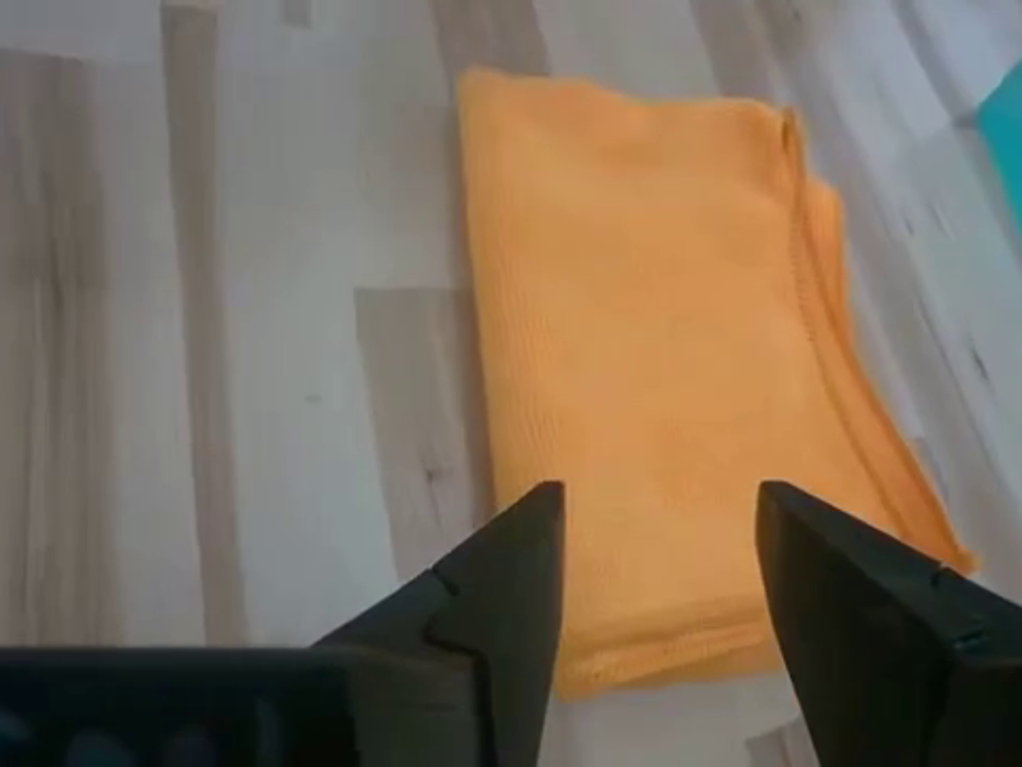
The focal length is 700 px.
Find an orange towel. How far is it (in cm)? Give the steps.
Position in the image: (676, 384)
Edge pixels: (589, 84), (776, 666)
Size in the image = sqrt((776 - 589)^2 + (666 - 84)^2) = 611 px
Real size: about 21.7 cm
Distance = focal length * real size / size in the image = 700 * 21.7 / 611 = 24.9 cm
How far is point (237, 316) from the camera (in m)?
0.184
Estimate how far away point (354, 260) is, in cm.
20.5
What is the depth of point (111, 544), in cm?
15.2
